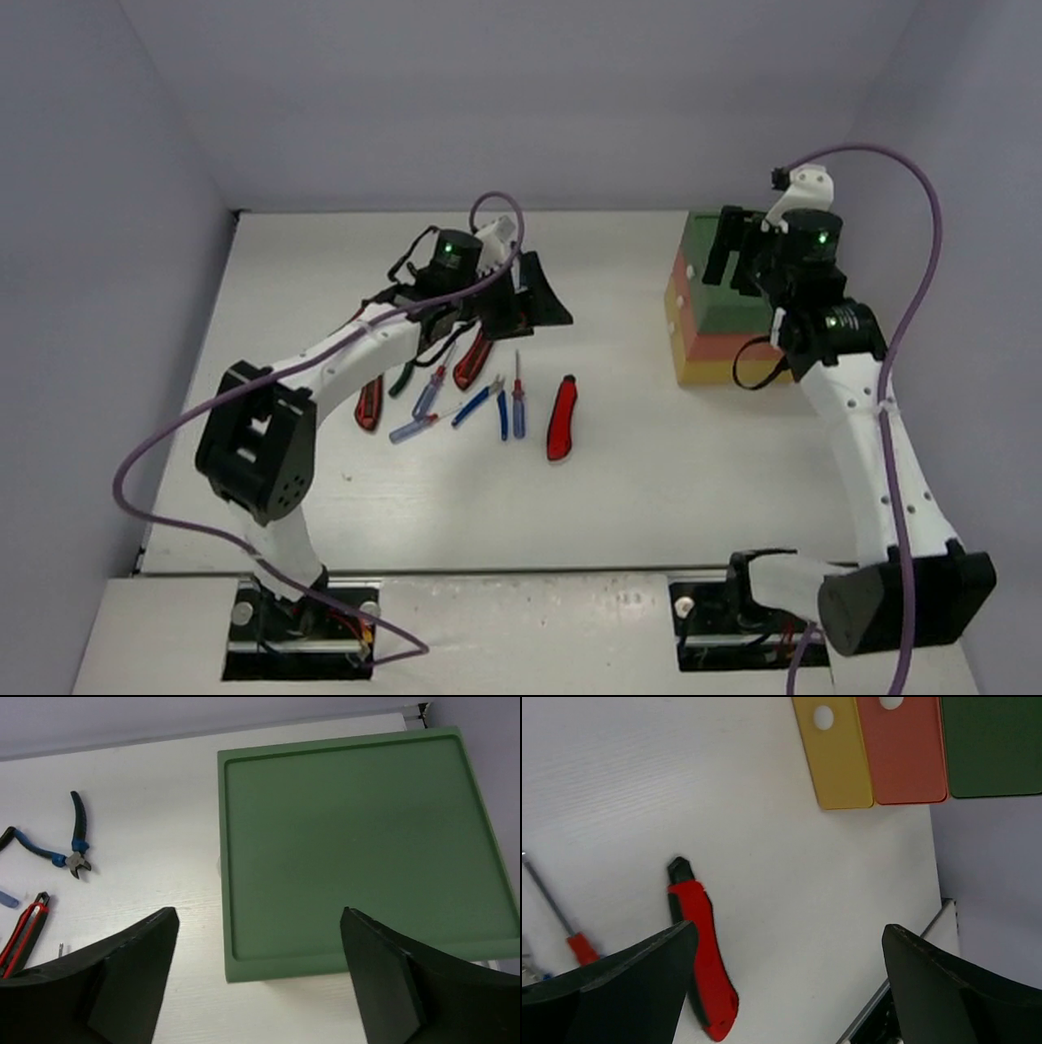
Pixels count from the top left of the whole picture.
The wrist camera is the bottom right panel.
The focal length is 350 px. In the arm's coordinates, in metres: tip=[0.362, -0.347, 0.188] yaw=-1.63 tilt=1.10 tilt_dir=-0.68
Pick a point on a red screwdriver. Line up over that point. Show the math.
Red screwdriver: at (570, 935)
Spot straight below the gripper: (635, 902)
Gap right in the image ≈ -0.042 m
Gap up in the image ≈ -0.018 m
Image right, in the arm's axes = (cos(yaw), sin(yaw)) = (cos(-1.63), sin(-1.63)) = (-0.059, -0.998)
Image up, in the arm's axes = (-sin(yaw), cos(yaw)) = (0.998, -0.059)
Move = gap right × image right + gap up × image up = -0.042 × (-0.059, -0.998) + (-0.018) × (0.998, -0.059) = (-0.015, 0.043) m
New position = tip + move = (0.362, -0.347) + (-0.015, 0.043) = (0.347, -0.304) m
Distance to move = √((-0.015)² + 0.043²) = 0.046 m
Lined up before the move (within 0.02 m)? 0.046 ≥ 0.02, so no
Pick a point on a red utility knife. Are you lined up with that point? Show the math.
Red utility knife: at (704, 957)
Spot straight below the gripper: (635, 902)
Gap right in the image ≈ 0.047 m
Gap up in the image ≈ -0.046 m
Image right, in the arm's axes = (cos(yaw), sin(yaw)) = (cos(-1.63), sin(-1.63)) = (-0.059, -0.998)
Image up, in the arm's axes = (-sin(yaw), cos(yaw)) = (0.998, -0.059)
Move = gap right × image right + gap up × image up = 0.047 × (-0.059, -0.998) + (-0.046) × (0.998, -0.059) = (-0.049, -0.044) m
New position = tip + move = (0.362, -0.347) + (-0.049, -0.044) = (0.313, -0.391) m
Distance to move = √((-0.049)² + (-0.044)²) = 0.066 m
Lined up (within 0.02 m)? 0.066 ≥ 0.02, so no
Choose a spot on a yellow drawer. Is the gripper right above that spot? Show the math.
Yellow drawer: at (828, 743)
Spot straight below the gripper: (635, 902)
Gap right in the image ≈ 0.167 m
Gap up in the image ≈ 0.146 m
Image right, in the arm's axes = (cos(yaw), sin(yaw)) = (cos(-1.63), sin(-1.63)) = (-0.059, -0.998)
Image up, in the arm's axes = (-sin(yaw), cos(yaw)) = (0.998, -0.059)
Move = gap right × image right + gap up × image up = 0.167 × (-0.059, -0.998) + 0.146 × (0.998, -0.059) = (0.136, -0.175) m
New position = tip + move = (0.362, -0.347) + (0.136, -0.175) = (0.498, -0.522) m
Distance to move = √(0.136² + (-0.175)²) = 0.222 m
Lined up (within 0.02 m)? 0.222 ≥ 0.02, so no
